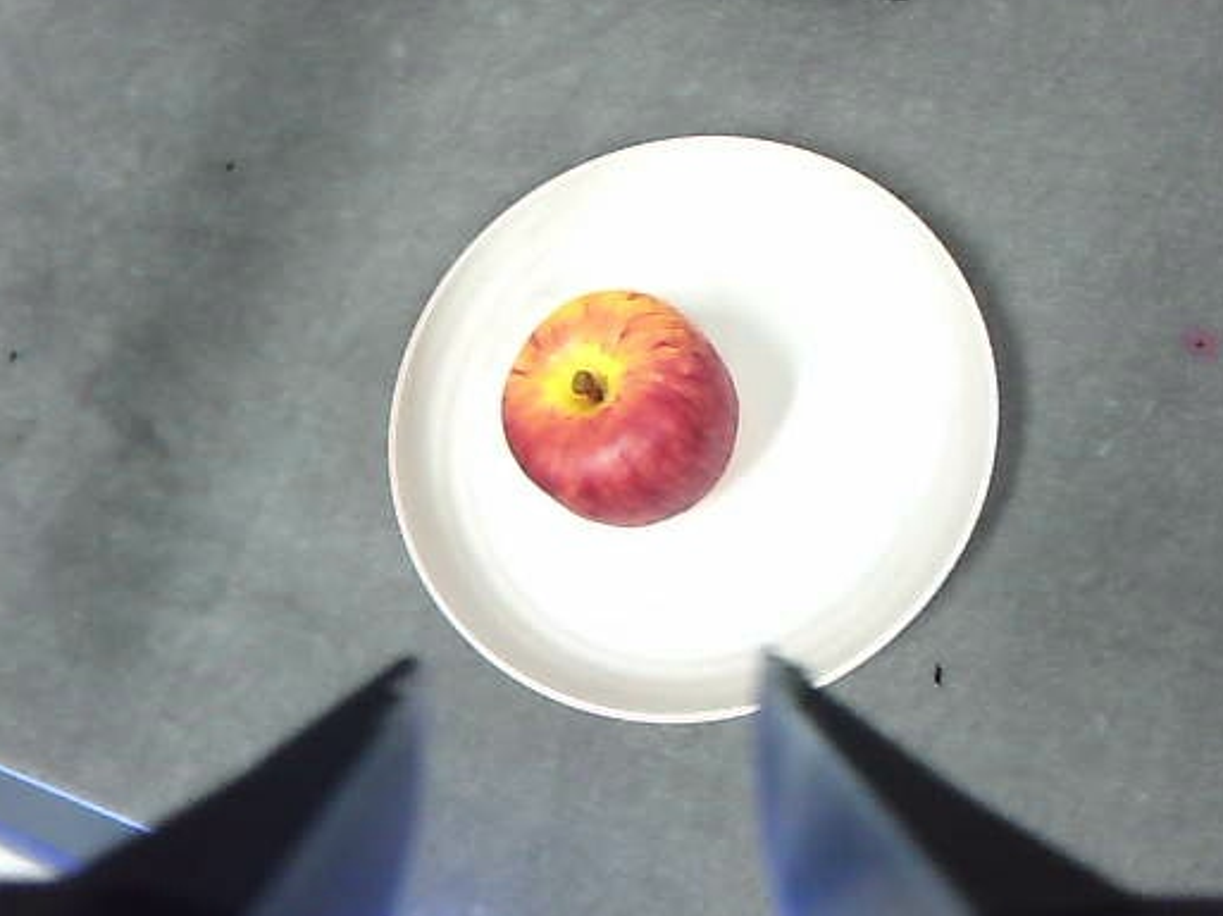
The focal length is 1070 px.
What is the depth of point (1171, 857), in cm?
30.9
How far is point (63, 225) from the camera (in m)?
0.47
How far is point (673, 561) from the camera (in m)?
0.36
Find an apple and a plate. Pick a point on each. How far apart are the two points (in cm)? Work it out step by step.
Apple: at (618, 387), depth ≈ 31.5 cm
Plate: at (840, 316), depth ≈ 37.1 cm
Gap across the image ≈ 8.2 cm
Depth gap = 37.1 − 31.5 = 5.6 cm
Total distance = √(gap across the image² + depth gap²) = √(8.2² + 5.6²) = 9.9 cm
